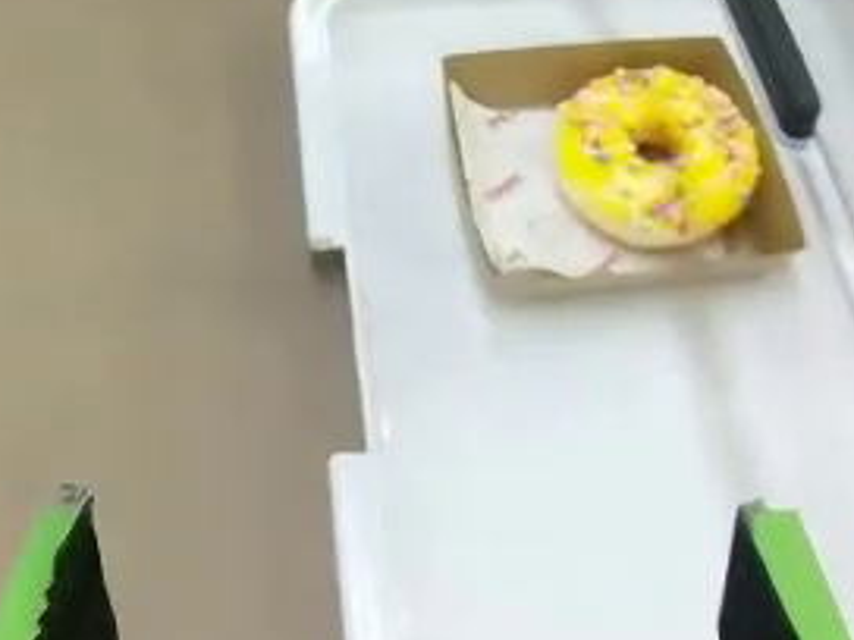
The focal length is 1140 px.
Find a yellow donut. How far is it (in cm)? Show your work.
Location: (660, 164)
Endpoints: (560, 156), (758, 156)
Size in pixels = 758 - 560 = 198 px
Actual size: about 9.0 cm
Distance from the camera = focal length * actual size / size in pixels = 1140 * 9.0 / 198 = 51.8 cm
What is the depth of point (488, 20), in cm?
58.0
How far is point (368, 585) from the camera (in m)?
0.39
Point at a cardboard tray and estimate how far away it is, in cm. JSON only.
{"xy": [510, 76], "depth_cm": 53.7}
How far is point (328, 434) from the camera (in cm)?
45.7
